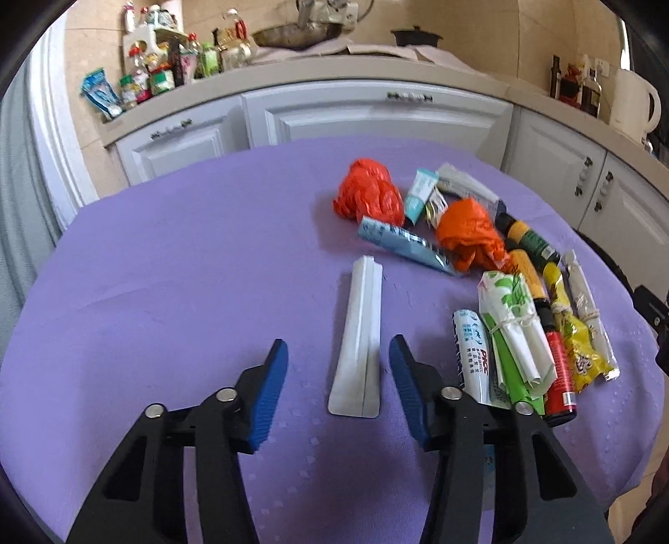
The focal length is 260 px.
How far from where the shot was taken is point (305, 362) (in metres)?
0.129

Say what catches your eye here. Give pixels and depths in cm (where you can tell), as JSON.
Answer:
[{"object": "yellow packet", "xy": [579, 343]}, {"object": "green-white packet", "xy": [516, 331], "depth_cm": 10.1}, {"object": "long white packet", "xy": [360, 335], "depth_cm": 13.0}, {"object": "purple tablecloth", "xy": [167, 272], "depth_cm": 18.4}]

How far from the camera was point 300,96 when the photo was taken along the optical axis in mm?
459

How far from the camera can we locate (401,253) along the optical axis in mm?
174

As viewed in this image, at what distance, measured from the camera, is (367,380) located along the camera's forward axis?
0.115 m

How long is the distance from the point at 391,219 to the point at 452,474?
156 millimetres

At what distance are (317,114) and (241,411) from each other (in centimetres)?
60.6

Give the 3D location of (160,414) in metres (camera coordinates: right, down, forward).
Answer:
(-0.058, 0.043, 0.060)

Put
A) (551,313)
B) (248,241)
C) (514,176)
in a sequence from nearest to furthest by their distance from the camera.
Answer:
(551,313) → (248,241) → (514,176)

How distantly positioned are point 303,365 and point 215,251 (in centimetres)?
13.0

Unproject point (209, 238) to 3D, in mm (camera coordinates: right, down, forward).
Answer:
(-117, -39, 211)

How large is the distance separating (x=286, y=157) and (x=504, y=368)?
1.180 ft

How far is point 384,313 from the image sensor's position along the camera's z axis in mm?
148

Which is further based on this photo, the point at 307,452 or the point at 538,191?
the point at 538,191

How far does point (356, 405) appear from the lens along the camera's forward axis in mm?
108

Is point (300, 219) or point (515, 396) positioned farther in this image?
point (300, 219)

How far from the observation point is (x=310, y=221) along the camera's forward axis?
219 millimetres

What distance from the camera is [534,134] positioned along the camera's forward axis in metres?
0.508
